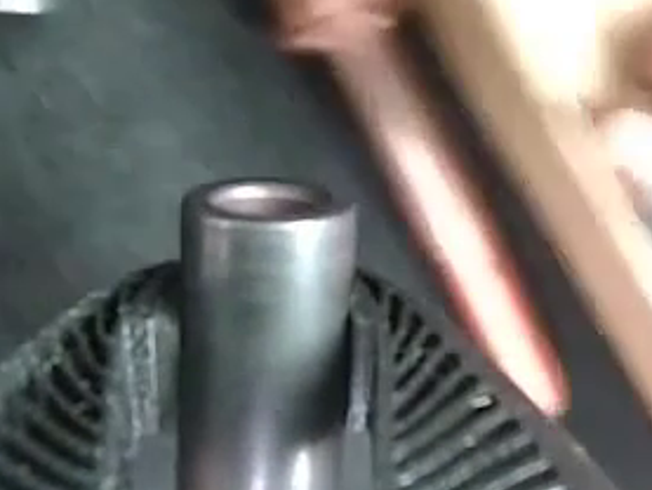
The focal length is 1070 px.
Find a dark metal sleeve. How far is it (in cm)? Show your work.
Pixel: (271, 246)
Opposite edges: (179, 360), (349, 363)
Size in pixels = √((349 − 179)² + (363 − 360)²) = 170 px
Real size ≈ 2.0 cm
Depth = focal length × real size ÷ size in pixels = 1070 × 2.0 ÷ 170 = 12.6 cm
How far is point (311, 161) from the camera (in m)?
0.187
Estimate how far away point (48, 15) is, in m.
0.171
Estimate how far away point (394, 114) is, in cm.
18.0
